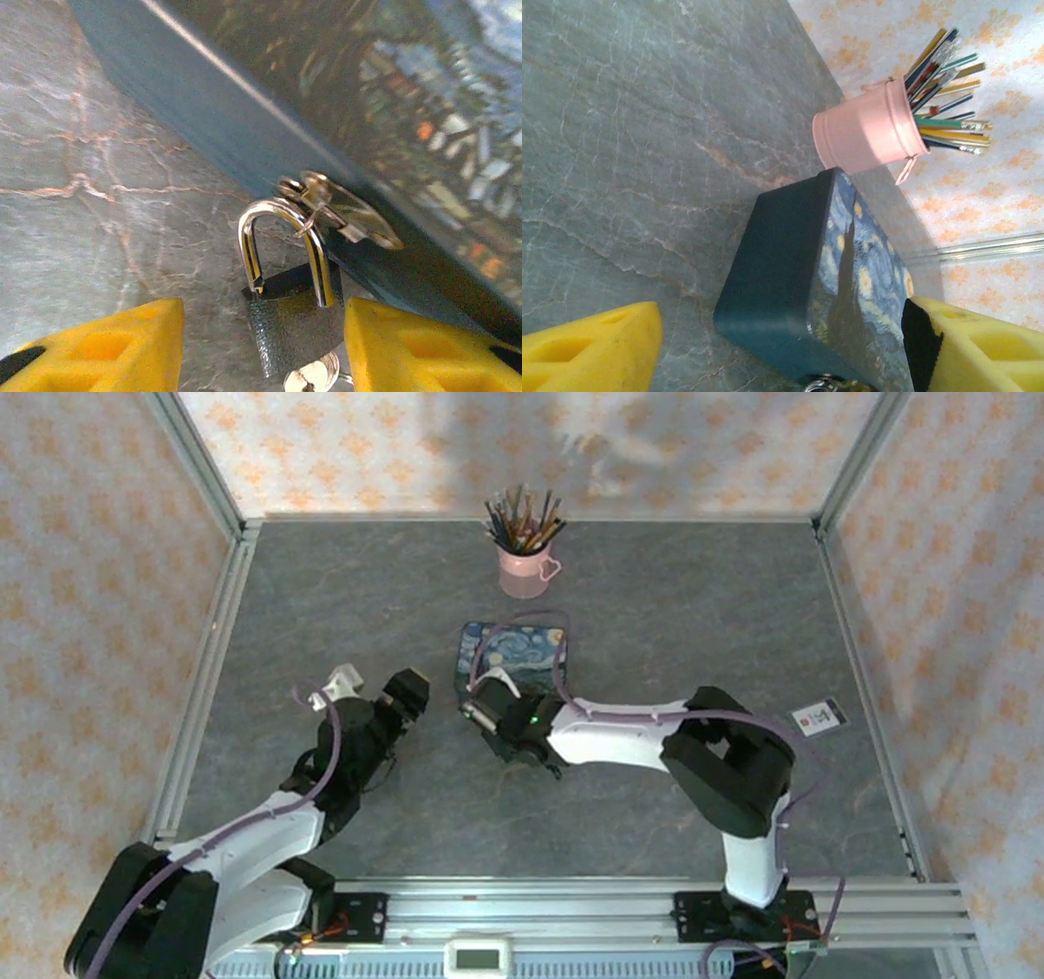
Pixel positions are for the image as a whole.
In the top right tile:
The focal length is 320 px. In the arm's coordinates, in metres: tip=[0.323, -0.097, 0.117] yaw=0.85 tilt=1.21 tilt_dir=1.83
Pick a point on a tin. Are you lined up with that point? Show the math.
Tin: pixel (791, 261)
Where the gripper would land if lowered straight down: (596, 327)
Error right in the picture ≈ 0.080 m
Error up in the picture ≈ 0.038 m
Picture right, in the arm's axes = (cos(yaw), sin(yaw)) = (cos(0.85), sin(0.85)) = (0.660, 0.751)
Picture up, in the arm's axes = (-sin(yaw), cos(yaw)) = (-0.751, 0.660)
Move = error right · picture right + error up · picture up = 0.080 · (0.660, 0.751) + 0.038 · (-0.751, 0.660) = (0.024, 0.085) m
Target = tip + move = (0.323, -0.097) + (0.024, 0.085) = (0.347, -0.012) m
Distance to move = √(0.024² + 0.085²) = 0.088 m
Lined up (within 0.02 m)? 0.088 ≥ 0.02, so no
